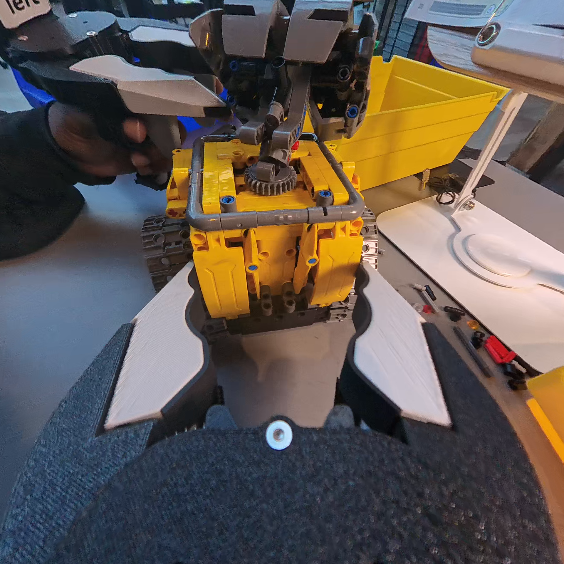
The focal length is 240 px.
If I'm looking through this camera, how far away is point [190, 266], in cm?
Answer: about 12.1 cm
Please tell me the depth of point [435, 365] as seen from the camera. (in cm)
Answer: about 7.1 cm
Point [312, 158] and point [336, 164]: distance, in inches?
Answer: about 0.6 in
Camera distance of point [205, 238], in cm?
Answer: about 11.2 cm
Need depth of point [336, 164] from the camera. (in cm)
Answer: about 13.3 cm
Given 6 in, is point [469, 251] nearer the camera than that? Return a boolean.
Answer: false
